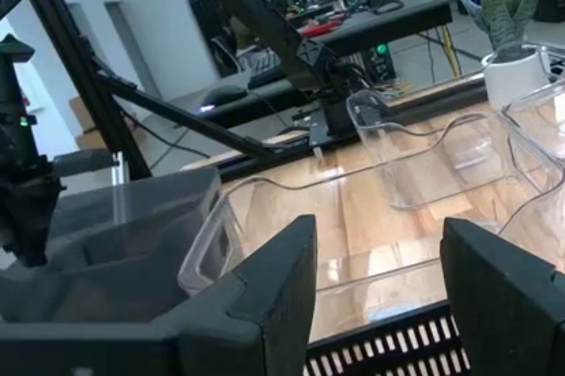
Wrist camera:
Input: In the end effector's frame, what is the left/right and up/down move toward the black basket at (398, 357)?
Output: Right by 0.9 inches; down by 5.9 inches.
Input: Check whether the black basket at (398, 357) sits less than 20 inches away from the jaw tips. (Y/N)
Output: Y.
